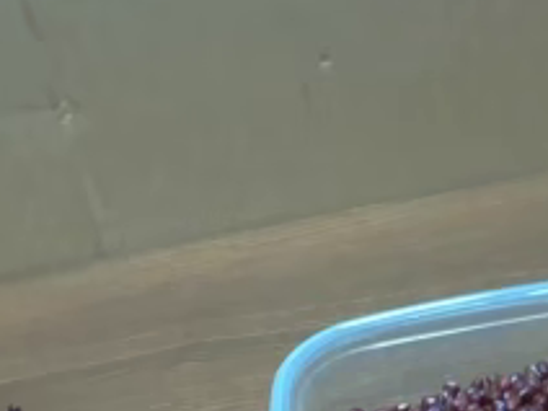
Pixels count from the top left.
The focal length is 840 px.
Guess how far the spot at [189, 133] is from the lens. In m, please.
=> 0.608 metres
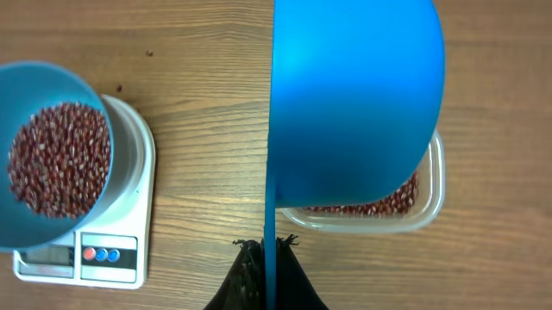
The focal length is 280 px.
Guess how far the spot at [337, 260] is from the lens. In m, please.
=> 0.321 metres
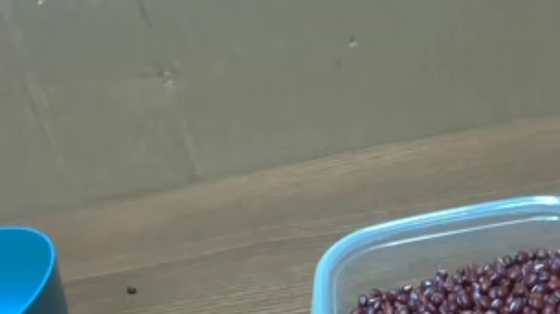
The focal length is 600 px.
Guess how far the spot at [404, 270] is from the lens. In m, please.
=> 0.340 metres
